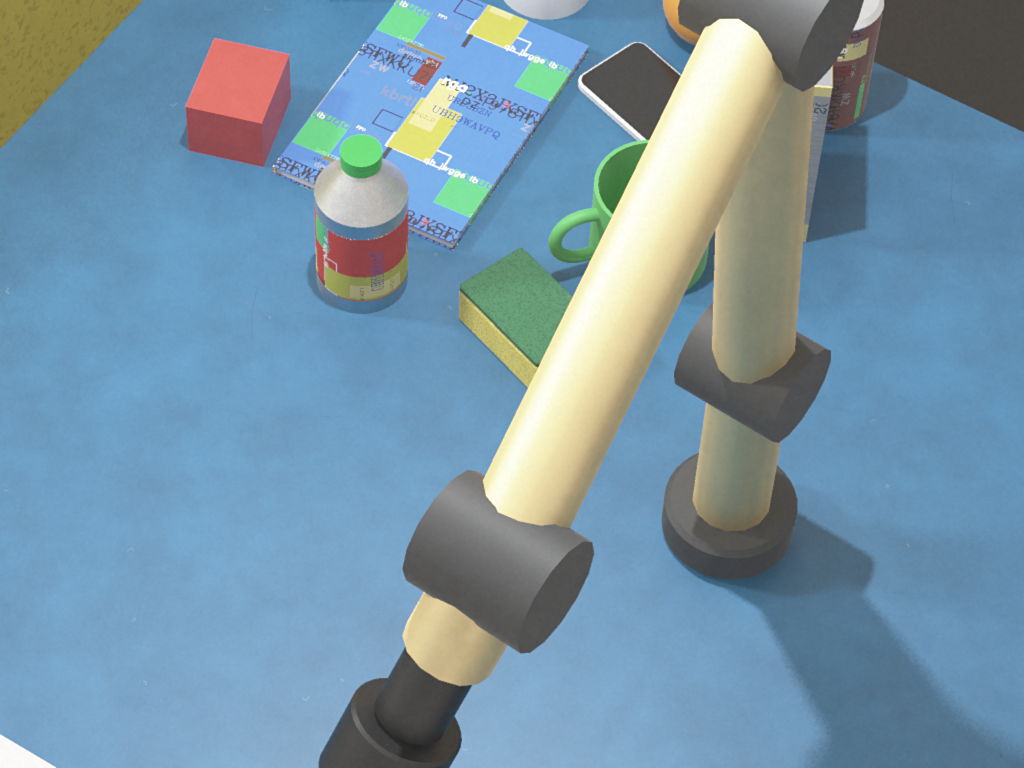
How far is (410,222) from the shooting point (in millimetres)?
2362

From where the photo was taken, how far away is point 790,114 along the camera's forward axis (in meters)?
1.781

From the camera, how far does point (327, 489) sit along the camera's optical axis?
2230 millimetres

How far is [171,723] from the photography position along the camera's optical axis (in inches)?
83.23

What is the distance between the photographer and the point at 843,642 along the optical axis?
216.9 cm

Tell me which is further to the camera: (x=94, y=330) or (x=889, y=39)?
(x=889, y=39)

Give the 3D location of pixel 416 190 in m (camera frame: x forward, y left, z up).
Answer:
(2.381, 0.072, 0.146)

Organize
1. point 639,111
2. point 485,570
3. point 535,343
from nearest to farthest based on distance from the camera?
point 485,570
point 535,343
point 639,111

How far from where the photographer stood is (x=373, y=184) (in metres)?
2.233

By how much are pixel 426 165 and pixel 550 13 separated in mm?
188

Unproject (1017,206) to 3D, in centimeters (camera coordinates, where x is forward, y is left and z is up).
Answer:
(240.4, -38.6, 13.5)

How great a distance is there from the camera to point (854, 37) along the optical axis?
92.61 inches

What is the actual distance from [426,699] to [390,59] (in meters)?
0.837

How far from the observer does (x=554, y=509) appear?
1.686m

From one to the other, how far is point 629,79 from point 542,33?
3.19 inches

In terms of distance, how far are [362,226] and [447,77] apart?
9.83 inches

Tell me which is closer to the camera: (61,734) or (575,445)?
(575,445)
